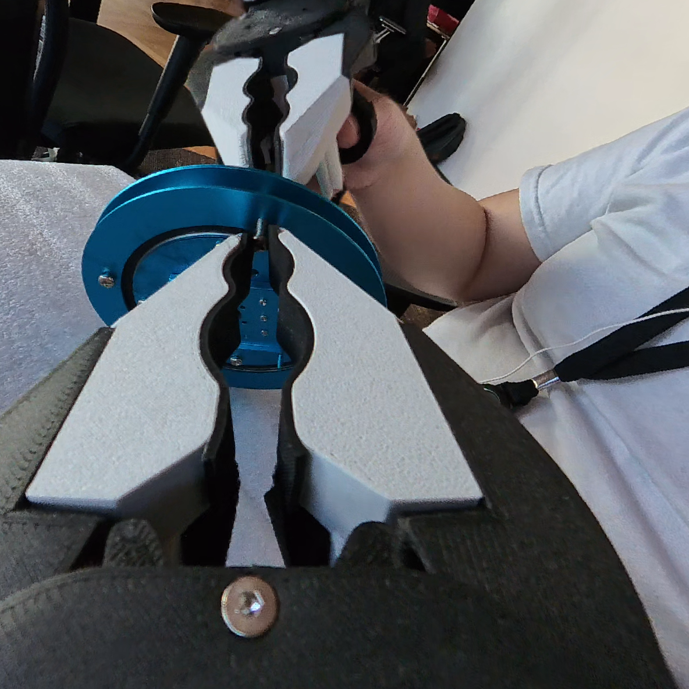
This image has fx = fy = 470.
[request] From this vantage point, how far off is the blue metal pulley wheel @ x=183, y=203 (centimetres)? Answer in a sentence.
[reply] The estimated depth of the blue metal pulley wheel @ x=183, y=203 from the camera is 13.7 centimetres.
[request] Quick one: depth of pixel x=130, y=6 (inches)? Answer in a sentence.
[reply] The depth of pixel x=130, y=6 is 107.5 inches.
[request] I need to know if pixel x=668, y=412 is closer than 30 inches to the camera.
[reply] yes
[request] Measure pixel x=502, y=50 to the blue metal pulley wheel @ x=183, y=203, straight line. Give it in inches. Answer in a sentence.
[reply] Going straight from pixel x=502, y=50 to the blue metal pulley wheel @ x=183, y=203 covers 142.0 inches.
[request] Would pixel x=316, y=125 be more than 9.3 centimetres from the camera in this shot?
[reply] yes
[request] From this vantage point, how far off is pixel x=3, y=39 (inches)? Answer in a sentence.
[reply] The camera is separated from pixel x=3, y=39 by 15.9 inches.
